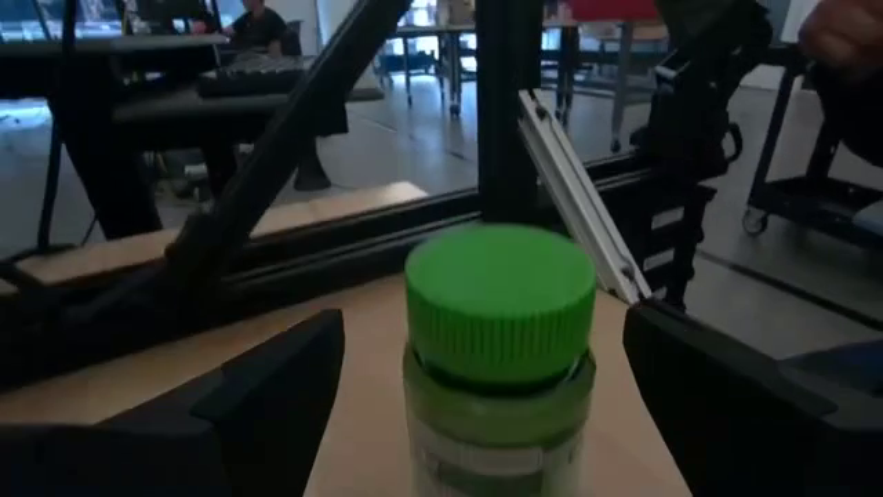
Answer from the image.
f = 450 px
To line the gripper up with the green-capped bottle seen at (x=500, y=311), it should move 0.0 centimeters right and 1.7 centimeters up.
